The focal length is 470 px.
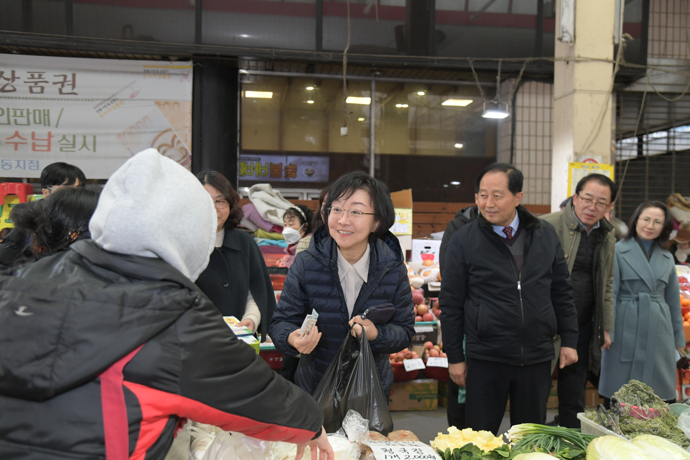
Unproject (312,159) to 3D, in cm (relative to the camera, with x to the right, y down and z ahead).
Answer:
(-53, -114, 763)

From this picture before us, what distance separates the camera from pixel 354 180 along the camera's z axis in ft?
6.91

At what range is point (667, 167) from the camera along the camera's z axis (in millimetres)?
8391

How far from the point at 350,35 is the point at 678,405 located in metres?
6.35

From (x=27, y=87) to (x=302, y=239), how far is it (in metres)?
5.52

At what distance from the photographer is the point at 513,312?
102 inches

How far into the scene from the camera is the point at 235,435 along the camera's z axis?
4.36 ft

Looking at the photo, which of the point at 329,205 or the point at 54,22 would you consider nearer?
the point at 329,205

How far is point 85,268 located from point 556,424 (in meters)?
3.90

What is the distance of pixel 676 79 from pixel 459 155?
12.8 ft

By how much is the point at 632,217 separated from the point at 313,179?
15.7 ft

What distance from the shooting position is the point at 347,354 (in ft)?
6.33

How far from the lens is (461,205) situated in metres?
7.66

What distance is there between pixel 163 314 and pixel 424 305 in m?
3.94

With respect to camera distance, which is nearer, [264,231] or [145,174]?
[145,174]

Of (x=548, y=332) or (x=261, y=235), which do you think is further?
(x=261, y=235)

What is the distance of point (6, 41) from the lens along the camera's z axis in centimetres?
626

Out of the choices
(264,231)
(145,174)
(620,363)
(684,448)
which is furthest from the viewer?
(264,231)

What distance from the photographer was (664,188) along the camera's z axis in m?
8.29

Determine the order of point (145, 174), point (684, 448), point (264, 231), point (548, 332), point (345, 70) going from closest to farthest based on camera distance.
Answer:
point (145, 174) < point (684, 448) < point (548, 332) < point (264, 231) < point (345, 70)

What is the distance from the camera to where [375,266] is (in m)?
2.16

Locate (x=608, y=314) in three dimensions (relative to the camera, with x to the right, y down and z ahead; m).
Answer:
(1.88, 0.60, 3.36)

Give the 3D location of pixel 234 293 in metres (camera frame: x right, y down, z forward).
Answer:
(-0.62, 0.35, 2.62)
